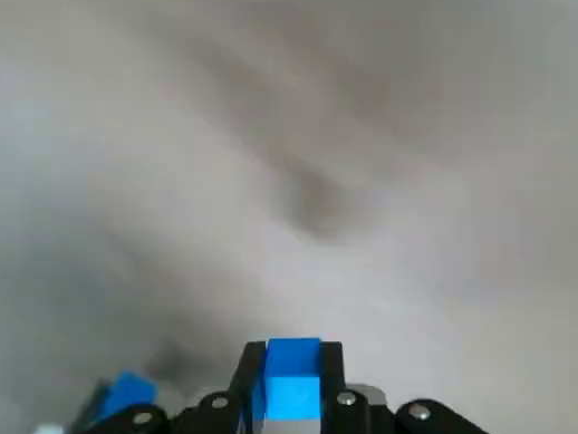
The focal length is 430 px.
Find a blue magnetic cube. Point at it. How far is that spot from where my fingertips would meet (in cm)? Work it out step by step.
Where the fingertips would meet: at (296, 360), depth ≈ 15.6 cm
Blue magnetic cube: at (292, 388), depth ≈ 13.2 cm
Forward = object depth − fingertip depth = 13.2 − 15.6 = -2.4 cm
Right of the fingertips ≈ 0.0 cm
Down from the fingertips ≈ 0.0 cm
Distance = √(forward² + right² + down²) = √((-2.4)² + 0.0² + 0.0²) = 2.4 cm
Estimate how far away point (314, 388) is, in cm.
13.3
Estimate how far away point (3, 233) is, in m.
0.225
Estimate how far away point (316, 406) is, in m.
0.135
